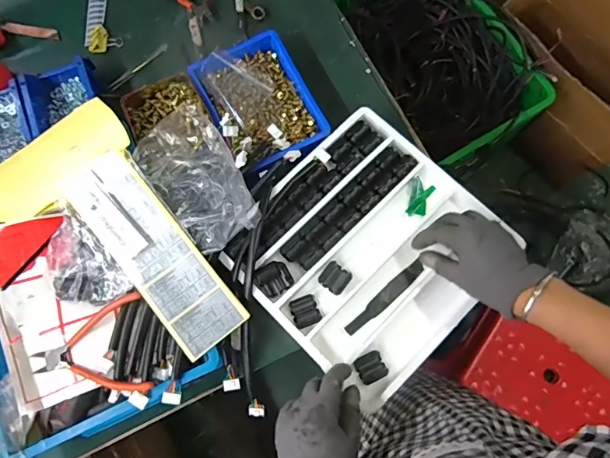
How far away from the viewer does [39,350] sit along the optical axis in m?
0.529

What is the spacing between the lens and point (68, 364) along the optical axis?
0.521 meters

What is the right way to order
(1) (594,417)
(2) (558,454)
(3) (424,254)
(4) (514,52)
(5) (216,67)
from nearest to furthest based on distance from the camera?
(2) (558,454) → (3) (424,254) → (5) (216,67) → (1) (594,417) → (4) (514,52)

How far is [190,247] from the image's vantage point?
540 millimetres

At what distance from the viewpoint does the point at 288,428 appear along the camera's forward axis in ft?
1.474

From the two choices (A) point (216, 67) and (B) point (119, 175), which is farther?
(A) point (216, 67)

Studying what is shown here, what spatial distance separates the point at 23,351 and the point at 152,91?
1.307 feet

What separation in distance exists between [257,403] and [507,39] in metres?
1.075

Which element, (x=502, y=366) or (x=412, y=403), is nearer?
(x=412, y=403)

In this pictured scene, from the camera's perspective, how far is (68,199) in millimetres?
535

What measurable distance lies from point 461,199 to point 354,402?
0.983ft

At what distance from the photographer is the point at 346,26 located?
72.7cm

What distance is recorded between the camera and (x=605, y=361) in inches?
15.75

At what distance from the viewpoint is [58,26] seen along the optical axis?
0.755m

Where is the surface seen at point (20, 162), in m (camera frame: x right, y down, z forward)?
(-0.393, -0.092, 0.600)

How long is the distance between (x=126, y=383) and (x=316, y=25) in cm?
61.2

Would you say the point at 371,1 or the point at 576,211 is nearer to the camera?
the point at 371,1

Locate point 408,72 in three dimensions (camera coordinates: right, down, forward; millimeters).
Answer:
(282, -424, 1178)

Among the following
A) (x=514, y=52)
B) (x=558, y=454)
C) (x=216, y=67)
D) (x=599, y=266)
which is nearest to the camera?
(x=558, y=454)

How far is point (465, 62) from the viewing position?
116.4cm

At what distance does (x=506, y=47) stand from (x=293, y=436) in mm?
1107

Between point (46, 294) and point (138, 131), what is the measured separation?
260mm

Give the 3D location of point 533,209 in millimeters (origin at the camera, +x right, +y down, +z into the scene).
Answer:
(761, -64, 1446)
